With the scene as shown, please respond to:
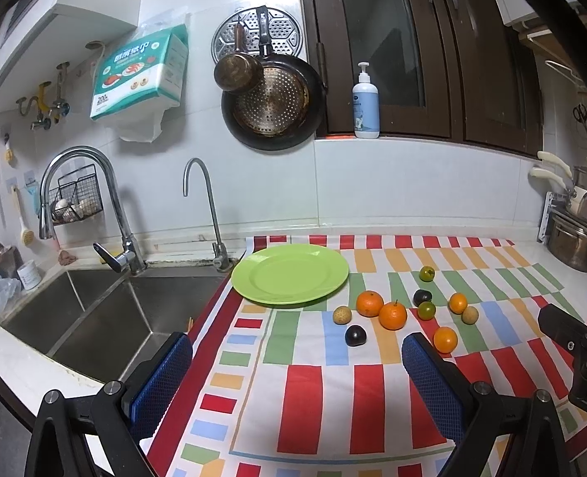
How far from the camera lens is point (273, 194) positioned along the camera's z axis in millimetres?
598

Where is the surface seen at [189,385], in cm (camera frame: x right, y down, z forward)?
(-12.9, 17.7, 25.5)

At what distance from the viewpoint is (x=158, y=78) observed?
1.298 feet

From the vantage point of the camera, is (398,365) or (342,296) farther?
(342,296)

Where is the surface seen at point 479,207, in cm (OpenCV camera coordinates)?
(49.5, -9.4, 54.6)

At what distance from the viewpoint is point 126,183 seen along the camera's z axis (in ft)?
2.018

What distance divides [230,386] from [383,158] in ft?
1.753

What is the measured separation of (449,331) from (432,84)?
600 millimetres

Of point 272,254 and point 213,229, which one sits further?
point 213,229

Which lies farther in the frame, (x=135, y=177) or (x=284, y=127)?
(x=135, y=177)

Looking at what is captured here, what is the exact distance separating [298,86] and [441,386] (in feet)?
1.740

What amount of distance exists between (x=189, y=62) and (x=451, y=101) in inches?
26.44

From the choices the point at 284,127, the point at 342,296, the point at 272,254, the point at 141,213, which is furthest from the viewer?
the point at 141,213

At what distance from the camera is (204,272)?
1.857ft

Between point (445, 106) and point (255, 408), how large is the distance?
75.5 cm

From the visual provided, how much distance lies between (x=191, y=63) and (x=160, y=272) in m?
0.535

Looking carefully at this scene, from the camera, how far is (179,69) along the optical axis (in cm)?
45.3

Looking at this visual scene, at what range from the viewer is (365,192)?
573 mm

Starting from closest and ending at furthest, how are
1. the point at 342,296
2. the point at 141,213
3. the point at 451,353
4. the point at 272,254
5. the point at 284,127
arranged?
the point at 451,353 → the point at 342,296 → the point at 284,127 → the point at 272,254 → the point at 141,213

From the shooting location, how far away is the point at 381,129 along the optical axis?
0.573 m

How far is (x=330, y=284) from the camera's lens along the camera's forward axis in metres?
0.422

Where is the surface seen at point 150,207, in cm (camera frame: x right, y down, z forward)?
(-40.2, -9.5, 63.9)

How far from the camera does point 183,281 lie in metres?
0.555
